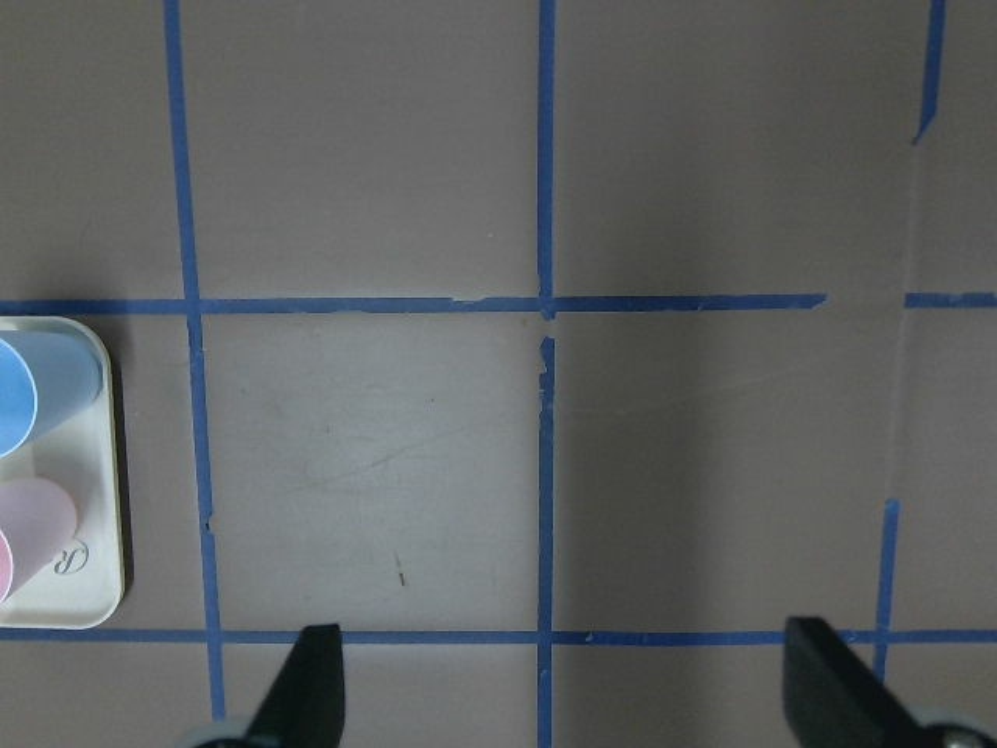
How far in front of the end effector tip, along its axis, is the light blue cup at (x=50, y=370)?
28 cm
The light blue cup at (x=50, y=370) sideways from the fingers: how far?
left: 29 cm
Which direction, up or down in its own view, must the hand go to point right at the light blue cup at (x=50, y=370)?
up
